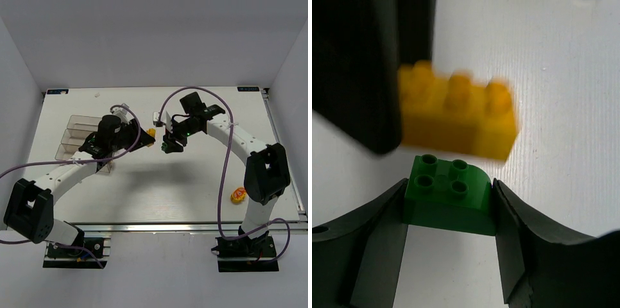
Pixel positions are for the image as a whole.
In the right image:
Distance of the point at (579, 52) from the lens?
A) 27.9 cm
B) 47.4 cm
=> A) 27.9 cm
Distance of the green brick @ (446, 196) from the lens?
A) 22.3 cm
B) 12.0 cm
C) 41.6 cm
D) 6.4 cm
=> B) 12.0 cm
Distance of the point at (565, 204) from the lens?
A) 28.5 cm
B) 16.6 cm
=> A) 28.5 cm
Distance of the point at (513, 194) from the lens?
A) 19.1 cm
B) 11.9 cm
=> B) 11.9 cm
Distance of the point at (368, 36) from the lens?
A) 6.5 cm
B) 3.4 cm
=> A) 6.5 cm
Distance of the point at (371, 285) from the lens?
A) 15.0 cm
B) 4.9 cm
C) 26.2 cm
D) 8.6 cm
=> D) 8.6 cm
